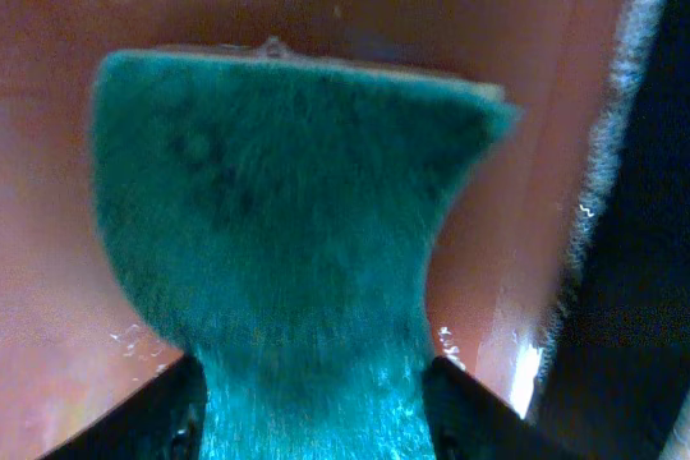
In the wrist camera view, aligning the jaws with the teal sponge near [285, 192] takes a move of 0 cm to the left and 4 cm up.
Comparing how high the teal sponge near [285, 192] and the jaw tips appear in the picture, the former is higher.
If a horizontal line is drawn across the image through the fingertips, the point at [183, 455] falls below it.
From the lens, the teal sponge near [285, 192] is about 8 cm away.
